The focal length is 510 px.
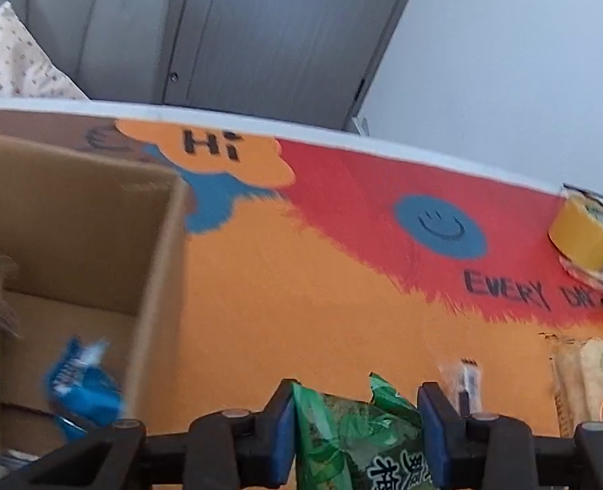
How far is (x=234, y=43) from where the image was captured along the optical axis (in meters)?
1.819

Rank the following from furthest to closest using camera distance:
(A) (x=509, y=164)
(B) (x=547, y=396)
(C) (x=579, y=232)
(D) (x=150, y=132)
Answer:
1. (A) (x=509, y=164)
2. (C) (x=579, y=232)
3. (D) (x=150, y=132)
4. (B) (x=547, y=396)

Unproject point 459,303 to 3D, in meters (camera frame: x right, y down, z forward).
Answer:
(0.122, 0.045, 0.378)

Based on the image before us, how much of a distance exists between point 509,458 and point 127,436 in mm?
73

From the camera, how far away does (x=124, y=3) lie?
756 mm

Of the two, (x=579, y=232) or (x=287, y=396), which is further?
(x=579, y=232)

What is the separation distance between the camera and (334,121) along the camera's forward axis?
2.145 meters

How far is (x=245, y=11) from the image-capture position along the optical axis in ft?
5.694

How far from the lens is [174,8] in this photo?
5.494ft

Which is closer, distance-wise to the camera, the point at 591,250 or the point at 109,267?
the point at 109,267

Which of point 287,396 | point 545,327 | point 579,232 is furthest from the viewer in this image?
point 579,232

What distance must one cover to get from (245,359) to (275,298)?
5.5 cm

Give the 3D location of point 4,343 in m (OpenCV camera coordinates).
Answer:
(-0.157, 0.048, 0.228)

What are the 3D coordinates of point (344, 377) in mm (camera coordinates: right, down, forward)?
(25, 79, 294)

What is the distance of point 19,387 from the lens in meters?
0.214

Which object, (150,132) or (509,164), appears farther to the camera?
(509,164)

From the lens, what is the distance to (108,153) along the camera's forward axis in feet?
1.282

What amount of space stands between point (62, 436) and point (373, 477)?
0.161 meters

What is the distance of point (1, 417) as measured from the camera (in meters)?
0.201

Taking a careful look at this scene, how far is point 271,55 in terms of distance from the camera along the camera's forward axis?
188.2 cm

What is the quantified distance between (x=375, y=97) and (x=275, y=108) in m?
0.414

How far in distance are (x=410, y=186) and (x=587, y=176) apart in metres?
0.670

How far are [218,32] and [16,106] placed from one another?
152.5 centimetres
